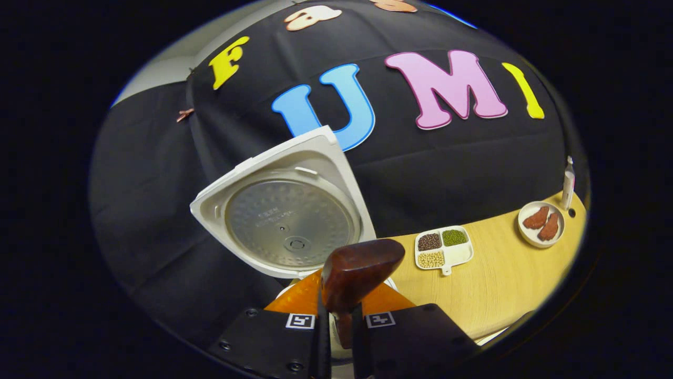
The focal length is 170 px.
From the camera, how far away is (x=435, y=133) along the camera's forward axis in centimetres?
40.6

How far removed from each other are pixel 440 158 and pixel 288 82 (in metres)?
0.593

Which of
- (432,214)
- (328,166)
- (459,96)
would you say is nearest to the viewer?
(328,166)

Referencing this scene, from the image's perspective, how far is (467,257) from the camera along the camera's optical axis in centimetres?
30.2

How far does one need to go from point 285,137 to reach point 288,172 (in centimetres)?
45.6

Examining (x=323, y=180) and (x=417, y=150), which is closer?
(x=323, y=180)

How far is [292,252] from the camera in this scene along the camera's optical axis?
0.234 meters

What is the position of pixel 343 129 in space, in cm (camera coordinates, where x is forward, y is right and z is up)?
(46.6, 1.5, 21.5)

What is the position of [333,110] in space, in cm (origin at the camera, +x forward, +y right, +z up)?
(44.6, -1.5, 28.3)

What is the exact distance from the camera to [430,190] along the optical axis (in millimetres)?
491

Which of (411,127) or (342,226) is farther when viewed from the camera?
(411,127)

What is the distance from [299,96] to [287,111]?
7.3 centimetres

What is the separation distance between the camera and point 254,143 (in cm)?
56.7

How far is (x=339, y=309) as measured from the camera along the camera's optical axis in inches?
3.02

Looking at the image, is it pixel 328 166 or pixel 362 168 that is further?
pixel 362 168

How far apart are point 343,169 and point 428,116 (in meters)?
0.413

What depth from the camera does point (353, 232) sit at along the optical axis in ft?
0.682

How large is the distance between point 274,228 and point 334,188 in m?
0.103

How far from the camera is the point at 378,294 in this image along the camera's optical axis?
0.294 feet

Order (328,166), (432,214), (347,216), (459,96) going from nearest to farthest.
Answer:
(328,166) → (347,216) → (459,96) → (432,214)

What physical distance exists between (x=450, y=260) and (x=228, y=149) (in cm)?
88.5

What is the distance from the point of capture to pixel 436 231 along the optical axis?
0.442 m

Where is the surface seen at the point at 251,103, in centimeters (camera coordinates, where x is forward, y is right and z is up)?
(49.4, -33.5, 39.4)
